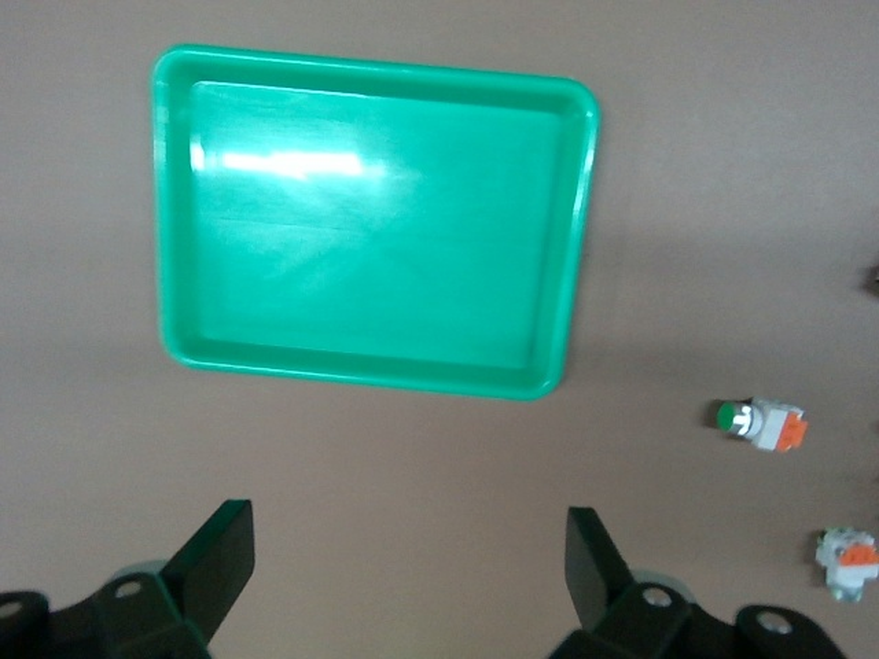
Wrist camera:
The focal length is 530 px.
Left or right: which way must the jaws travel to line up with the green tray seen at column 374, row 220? left
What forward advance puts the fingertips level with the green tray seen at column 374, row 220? about 289 millimetres
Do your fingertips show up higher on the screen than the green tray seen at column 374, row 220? no
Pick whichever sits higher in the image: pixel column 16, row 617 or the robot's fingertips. the robot's fingertips
